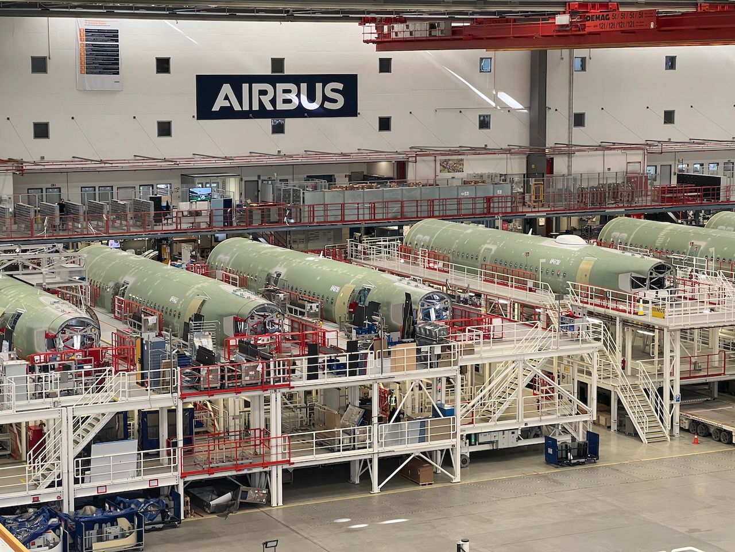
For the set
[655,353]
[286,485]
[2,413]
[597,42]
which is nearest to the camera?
[2,413]

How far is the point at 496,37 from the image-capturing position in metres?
77.4

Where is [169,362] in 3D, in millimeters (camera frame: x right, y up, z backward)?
(-6332, -2758, -42406)

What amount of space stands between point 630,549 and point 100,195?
4681 cm

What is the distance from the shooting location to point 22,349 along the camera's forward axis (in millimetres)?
46125

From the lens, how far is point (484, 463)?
50.0 metres

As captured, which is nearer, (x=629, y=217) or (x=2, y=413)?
(x=2, y=413)

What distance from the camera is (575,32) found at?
70.1m

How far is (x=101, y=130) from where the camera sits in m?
77.2

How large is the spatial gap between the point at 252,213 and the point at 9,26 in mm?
17081

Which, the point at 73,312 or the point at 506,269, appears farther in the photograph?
the point at 506,269

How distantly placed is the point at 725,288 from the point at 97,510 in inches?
1144

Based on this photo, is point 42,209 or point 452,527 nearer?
point 452,527

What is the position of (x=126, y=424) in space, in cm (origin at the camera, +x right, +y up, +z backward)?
(-825, -507, -4541)

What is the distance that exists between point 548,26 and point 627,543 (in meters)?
39.5

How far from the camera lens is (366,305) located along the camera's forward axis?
53.3 meters

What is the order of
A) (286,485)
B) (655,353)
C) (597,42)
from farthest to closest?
(597,42) → (655,353) → (286,485)

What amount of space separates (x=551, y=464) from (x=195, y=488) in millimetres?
13511

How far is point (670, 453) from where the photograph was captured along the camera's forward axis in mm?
51062

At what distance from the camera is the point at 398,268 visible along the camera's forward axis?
6856 cm

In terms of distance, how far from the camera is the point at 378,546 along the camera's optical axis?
40375mm

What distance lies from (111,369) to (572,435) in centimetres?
1806

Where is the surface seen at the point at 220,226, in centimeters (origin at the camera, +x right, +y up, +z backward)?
(-840, 281, -7606)
